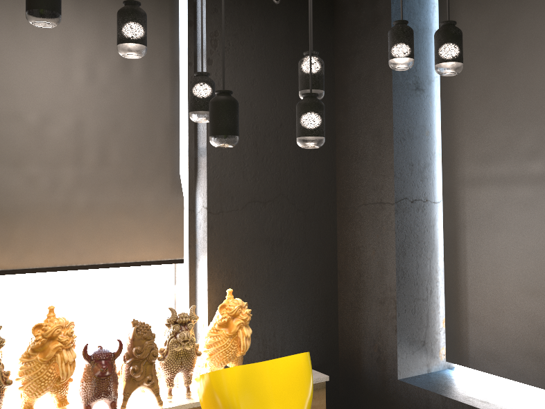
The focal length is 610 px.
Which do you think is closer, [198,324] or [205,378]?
[205,378]

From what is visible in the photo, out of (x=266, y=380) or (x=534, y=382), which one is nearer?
(x=266, y=380)

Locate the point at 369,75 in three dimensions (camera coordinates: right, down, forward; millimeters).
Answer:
(711, -951, 4449)

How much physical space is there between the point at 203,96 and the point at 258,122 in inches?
65.5

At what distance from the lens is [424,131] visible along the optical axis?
172 inches

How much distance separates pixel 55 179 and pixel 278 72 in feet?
5.77

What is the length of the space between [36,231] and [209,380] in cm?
156

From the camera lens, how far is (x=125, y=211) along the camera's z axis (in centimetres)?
420

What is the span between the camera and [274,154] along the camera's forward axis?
4540 mm

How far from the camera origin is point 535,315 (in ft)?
12.3

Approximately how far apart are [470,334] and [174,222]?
7.22ft

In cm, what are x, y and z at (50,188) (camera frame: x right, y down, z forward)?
(-141, -11, 396)

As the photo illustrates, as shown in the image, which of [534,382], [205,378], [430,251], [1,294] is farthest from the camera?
[430,251]

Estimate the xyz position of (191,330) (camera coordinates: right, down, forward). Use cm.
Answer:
(-49, 76, 376)

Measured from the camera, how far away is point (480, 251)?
4.13 m

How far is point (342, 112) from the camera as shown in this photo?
4.73 m

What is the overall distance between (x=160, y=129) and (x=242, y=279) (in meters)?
1.20

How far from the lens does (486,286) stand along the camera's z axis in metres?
4.09

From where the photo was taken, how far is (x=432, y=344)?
4400mm

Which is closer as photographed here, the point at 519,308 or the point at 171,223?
the point at 519,308

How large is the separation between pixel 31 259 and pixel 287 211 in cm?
178

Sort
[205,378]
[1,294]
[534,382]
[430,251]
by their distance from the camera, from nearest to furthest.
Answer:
[205,378]
[534,382]
[1,294]
[430,251]

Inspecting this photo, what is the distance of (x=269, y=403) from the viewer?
3282 mm
